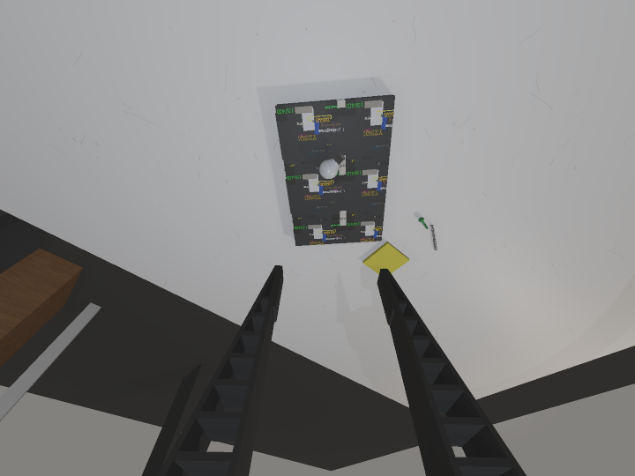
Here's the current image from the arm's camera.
The bulb at <331, 167> appears at a camera distance of 340 mm.
The actual distance between the tile at <385, 258> and the bulb at <331, 167> is close to 225 mm.
The camera's distance to the spot at <205, 278> comes out to 516 mm.
Between the tile at <385, 258> and the spot at <545, 361>, the one lying at greater depth is the spot at <545, 361>.
